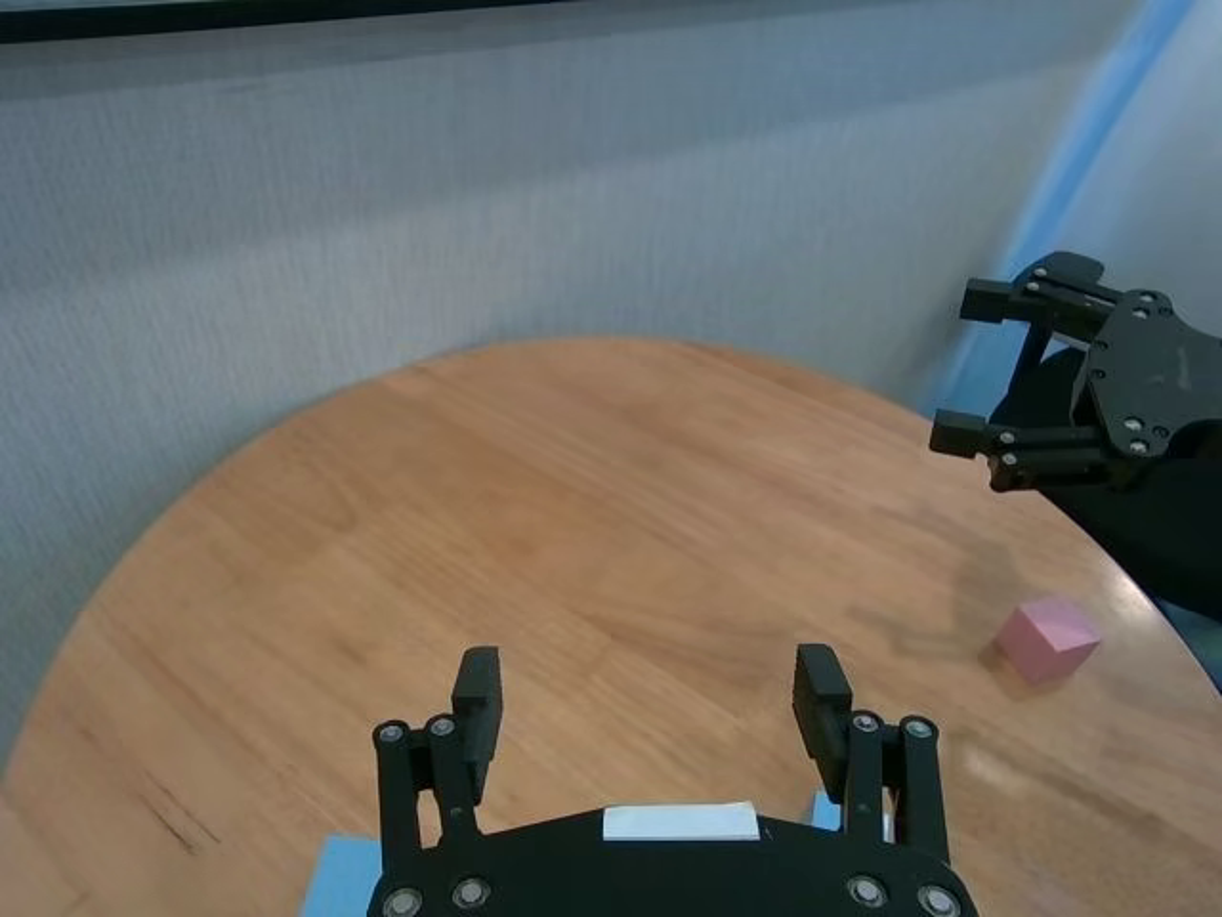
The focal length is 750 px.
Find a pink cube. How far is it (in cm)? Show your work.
Pixel: (1045, 639)
Edges: (1016, 608), (1076, 667)
Span in pixels = √((1076 - 1016)² + (667 - 608)²) = 84 px
True span ≈ 4.1 cm
Depth = focal length · true span / span in pixels = 750 · 4.1 / 84 = 36.6 cm
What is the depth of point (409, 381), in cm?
54.9
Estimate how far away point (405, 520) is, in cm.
44.4
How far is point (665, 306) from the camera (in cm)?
72.8
